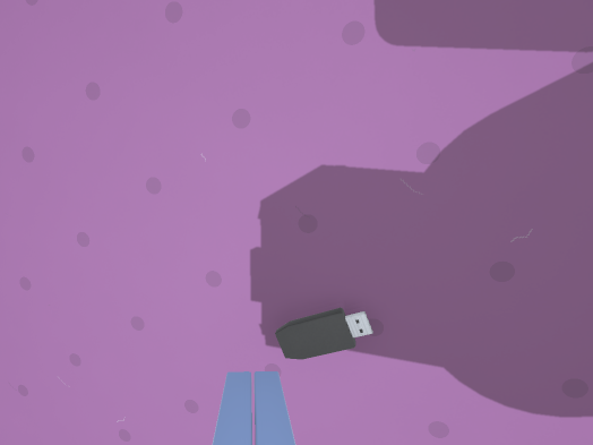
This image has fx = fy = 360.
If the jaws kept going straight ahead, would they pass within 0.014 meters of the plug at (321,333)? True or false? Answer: false
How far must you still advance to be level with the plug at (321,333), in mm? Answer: 18 millimeters
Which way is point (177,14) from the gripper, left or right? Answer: left
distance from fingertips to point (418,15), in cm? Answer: 12.2 centimeters
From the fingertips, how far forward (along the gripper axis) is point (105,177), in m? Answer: 0.047 meters
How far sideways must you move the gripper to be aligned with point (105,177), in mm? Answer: left: 59 millimeters
